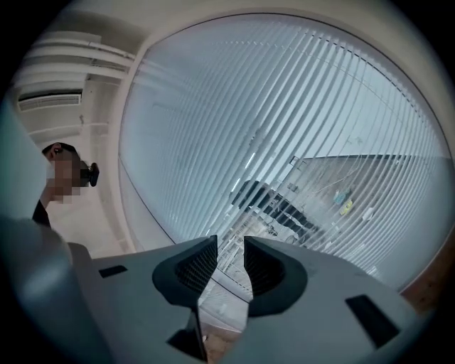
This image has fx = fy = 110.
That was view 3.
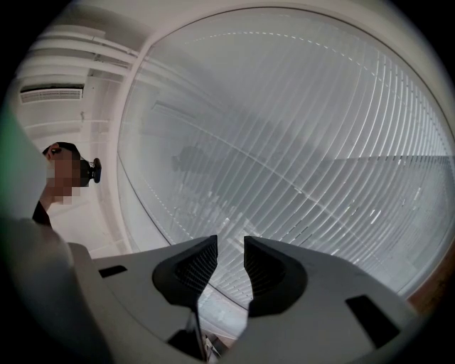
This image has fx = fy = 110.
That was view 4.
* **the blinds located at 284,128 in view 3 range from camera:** 7.7 in
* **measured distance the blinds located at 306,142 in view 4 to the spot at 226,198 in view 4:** 7.9 in
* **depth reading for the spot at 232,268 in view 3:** 13.7 in
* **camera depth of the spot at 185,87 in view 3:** 10.8 in
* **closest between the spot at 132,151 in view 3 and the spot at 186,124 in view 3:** The spot at 186,124 in view 3
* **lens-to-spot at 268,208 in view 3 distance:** 10.0 in
